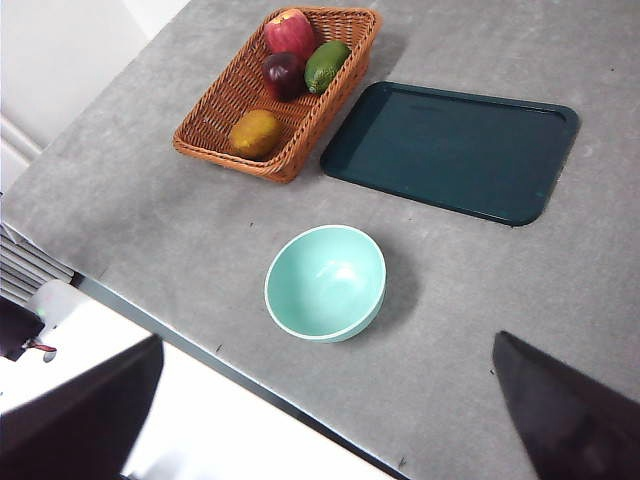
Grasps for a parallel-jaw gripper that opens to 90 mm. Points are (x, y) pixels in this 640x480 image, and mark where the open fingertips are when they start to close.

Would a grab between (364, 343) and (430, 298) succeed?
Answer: No

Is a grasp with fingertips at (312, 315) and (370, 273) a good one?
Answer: No

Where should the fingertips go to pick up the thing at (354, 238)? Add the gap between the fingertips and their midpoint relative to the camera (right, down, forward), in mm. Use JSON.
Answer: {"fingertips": [[329, 292], [388, 250]], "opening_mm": 73, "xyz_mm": [31, 32, 451]}

